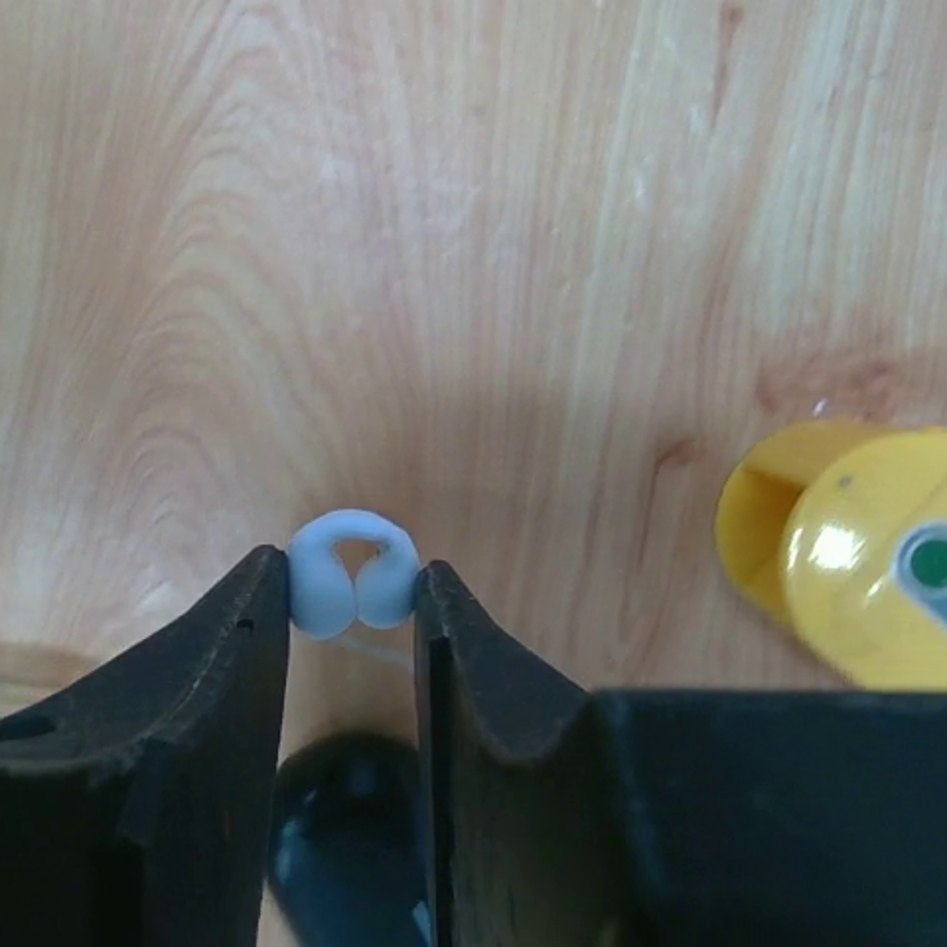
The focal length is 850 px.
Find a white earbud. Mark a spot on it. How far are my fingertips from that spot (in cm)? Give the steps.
Where the fingertips would meet: pixel (350, 571), depth ≈ 14.9 cm
White earbud: pixel (332, 602), depth ≈ 14.1 cm
Forward = object depth − fingertip depth = 14.1 − 14.9 = -0.8 cm
Right of the fingertips ≈ -0.3 cm
Down from the fingertips ≈ 0.4 cm
Straight-line distance = √(forward² + right² + down²) = √((-0.8)² + (-0.3)² + 0.4²) = 0.9 cm
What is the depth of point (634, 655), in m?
0.161
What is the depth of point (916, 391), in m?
0.151
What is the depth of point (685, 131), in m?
0.148
